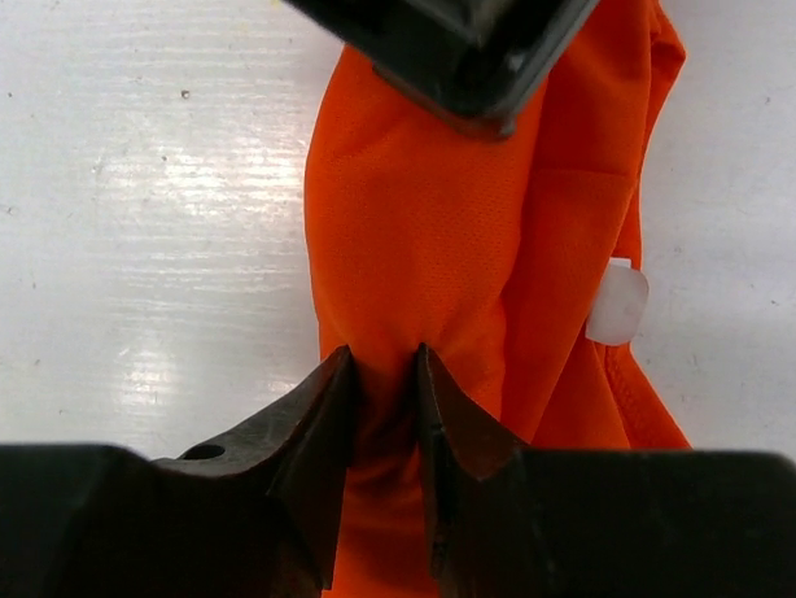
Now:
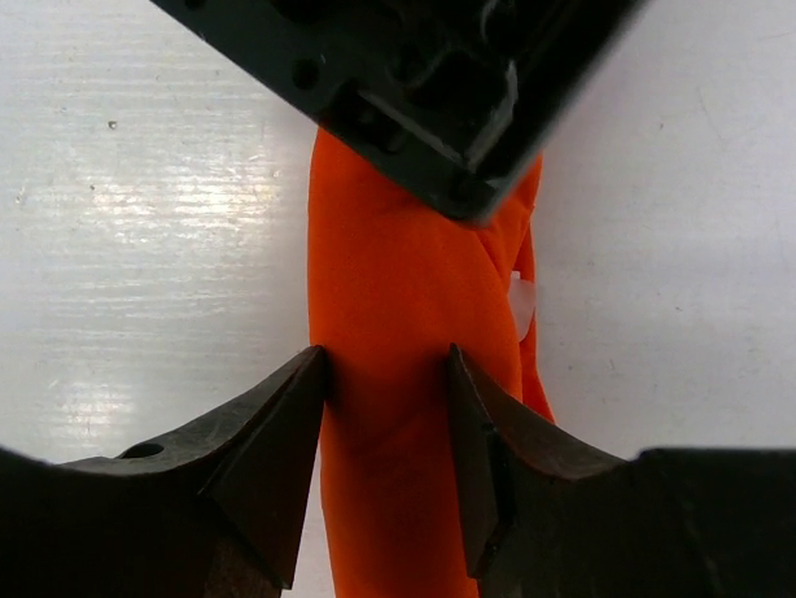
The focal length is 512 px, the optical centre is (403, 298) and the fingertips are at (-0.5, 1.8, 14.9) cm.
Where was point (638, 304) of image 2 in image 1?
[728, 296]
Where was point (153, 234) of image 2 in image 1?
[222, 206]
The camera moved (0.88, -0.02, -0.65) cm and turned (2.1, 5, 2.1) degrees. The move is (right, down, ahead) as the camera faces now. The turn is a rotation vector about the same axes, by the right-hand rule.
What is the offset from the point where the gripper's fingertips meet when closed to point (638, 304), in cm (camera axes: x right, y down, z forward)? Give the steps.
Same point in image 1: (728, 296)
Lens distortion: small
Corrected for the turn = (728, 296) rotated by (-2.1, -5, -2.1) degrees = (669, 304)
Parallax in x = 669 - 638 = 31 px
Pixels from centre = 669 - 403 = 266 px
Depth = (focal length · move right - pixels from centre · move ahead) / parallax = (512 · 0.88 - 266 · (-0.65)) / 31 = (450.56 - (-172.9)) / 31 = 623.46 / 31 = 20.1 cm
Right of the camera = (x - centre x) · depth / focal length = (638 - 403) · 20.1 / 512 = 9.2 cm
Down from the camera = (y - centre y) · depth / focal length = (304 - 298) · 20.1 / 512 = 0.2 cm
From the fingertips = (right, down, depth) - fingertips = (9.2, 0.2, 20.1) - (-0.5, 1.8, 14.9) = (9.7, -1.6, 5.2) cm
Between the fingers? no
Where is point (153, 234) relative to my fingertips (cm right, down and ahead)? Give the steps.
Same point in image 1: (222, 206)
Lens distortion: small, but the point shifts too little to triangulate reliably
Depth by eye ≈ 17.8 cm
Right of the camera = (x - centre x) · depth / focal length = (153 - 403) · 17.8 / 512 = -8.7 cm
Down from the camera = (y - centre y) · depth / focal length = (234 - 298) · 17.8 / 512 = -2.2 cm
From the fingertips = (right, down, depth) - fingertips = (-8.7, -2.2, 17.8) - (-0.5, 1.8, 14.9) = (-8.2, -4.0, 2.9) cm
Between the fingers? no
